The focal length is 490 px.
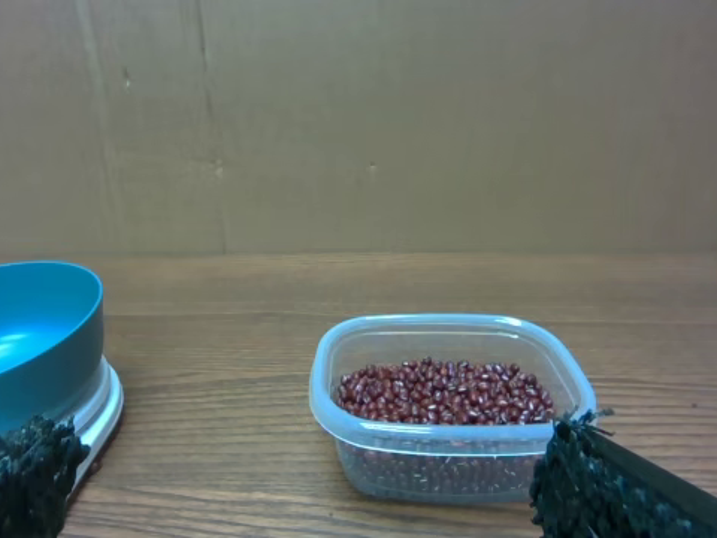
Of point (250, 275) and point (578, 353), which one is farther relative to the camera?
point (250, 275)

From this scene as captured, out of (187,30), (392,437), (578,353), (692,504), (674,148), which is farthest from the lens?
(674,148)

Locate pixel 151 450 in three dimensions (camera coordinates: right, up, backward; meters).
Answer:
(-0.145, -0.128, -0.328)

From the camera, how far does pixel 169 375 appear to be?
0.404m

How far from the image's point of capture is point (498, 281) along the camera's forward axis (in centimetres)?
56.9

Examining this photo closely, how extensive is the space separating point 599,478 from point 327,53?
54.7 centimetres

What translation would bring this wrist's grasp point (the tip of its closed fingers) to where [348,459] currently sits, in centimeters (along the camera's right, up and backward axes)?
(0.3, -7.6, -18.8)

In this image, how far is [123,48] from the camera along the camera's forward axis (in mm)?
540

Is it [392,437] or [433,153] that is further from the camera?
[433,153]

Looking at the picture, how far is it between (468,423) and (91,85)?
56.3 cm

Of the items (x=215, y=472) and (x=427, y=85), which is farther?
(x=427, y=85)

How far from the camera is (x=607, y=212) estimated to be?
63.1 centimetres

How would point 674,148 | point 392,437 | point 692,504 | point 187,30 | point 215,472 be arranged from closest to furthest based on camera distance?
1. point 692,504
2. point 392,437
3. point 215,472
4. point 187,30
5. point 674,148

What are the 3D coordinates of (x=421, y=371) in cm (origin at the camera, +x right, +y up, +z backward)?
(4.3, -7.0, -34.0)

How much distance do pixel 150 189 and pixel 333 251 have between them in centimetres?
25.4

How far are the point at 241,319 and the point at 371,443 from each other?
0.881 ft

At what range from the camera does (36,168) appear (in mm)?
595

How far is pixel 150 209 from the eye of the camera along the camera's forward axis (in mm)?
621

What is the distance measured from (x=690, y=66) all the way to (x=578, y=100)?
11.7 cm

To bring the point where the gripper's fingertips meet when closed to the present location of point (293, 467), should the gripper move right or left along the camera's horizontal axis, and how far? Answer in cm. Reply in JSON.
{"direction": "left", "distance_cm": 3.5}

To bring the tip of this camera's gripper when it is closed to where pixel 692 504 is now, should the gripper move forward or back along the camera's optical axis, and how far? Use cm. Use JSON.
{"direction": "back", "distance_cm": 2.8}

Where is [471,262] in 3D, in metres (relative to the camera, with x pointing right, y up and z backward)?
(0.138, 0.008, -0.616)

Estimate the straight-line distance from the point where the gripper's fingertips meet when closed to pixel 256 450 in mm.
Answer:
263

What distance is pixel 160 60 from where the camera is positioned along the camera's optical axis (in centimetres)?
54.7

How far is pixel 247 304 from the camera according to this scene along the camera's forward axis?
1.692 ft

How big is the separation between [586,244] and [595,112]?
16.4 centimetres

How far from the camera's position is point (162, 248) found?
2.110ft
